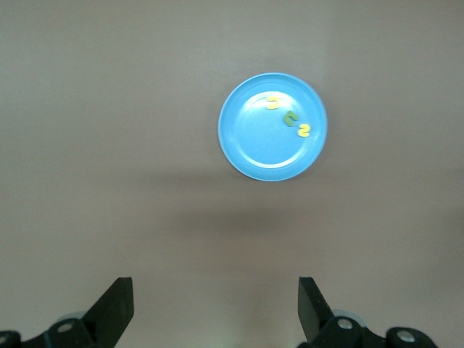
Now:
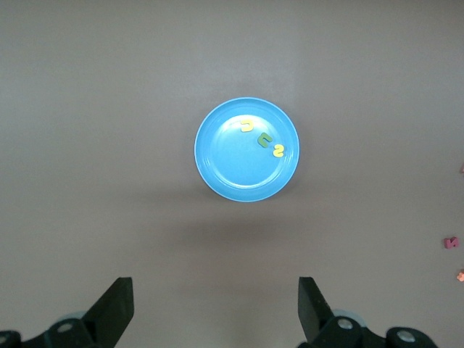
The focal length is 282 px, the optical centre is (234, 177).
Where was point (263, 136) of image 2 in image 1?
[289, 115]
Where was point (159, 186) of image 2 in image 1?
[180, 162]
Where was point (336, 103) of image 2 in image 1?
[366, 82]
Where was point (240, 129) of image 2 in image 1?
[265, 106]
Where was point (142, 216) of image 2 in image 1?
[162, 192]
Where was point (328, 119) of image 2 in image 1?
[357, 99]
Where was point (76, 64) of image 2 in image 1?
[99, 31]
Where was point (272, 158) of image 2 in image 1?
[297, 138]
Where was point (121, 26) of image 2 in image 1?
out of view
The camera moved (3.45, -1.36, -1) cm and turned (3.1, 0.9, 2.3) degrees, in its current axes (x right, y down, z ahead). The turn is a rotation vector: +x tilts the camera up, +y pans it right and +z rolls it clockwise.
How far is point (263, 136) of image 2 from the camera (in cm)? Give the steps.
Same point in image 1: (289, 115)
Lens distortion: small
With the camera's turn undone = (289, 115) rotated by (-3.1, -0.9, -2.3) degrees = (282, 129)
Shift in x = 282 − 263 = 19 px
Pixels from centre = 282 − 234 = 48 px
Depth = (focal length × move right − pixels from centre × move ahead) ÷ shift = (282 × 3.45 − 48 × (-1)) ÷ 19 = (972.9 − (-48)) ÷ 19 = 1020.9 ÷ 19 = 53.7 cm
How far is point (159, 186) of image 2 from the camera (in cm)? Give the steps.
Same point in image 1: (180, 162)
Lens distortion: small
With the camera's turn undone = (180, 162) rotated by (-3.1, -0.9, -2.3) degrees = (175, 180)
Shift in x = 175 − 159 = 16 px
Pixels from centre = 175 − 234 = -59 px
Depth = (focal length × move right − pixels from centre × move ahead) ÷ shift = (282 × 3.45 − (-59) × (-1)) ÷ 16 = (972.9 − 59) ÷ 16 = 913.9 ÷ 16 = 57.1 cm
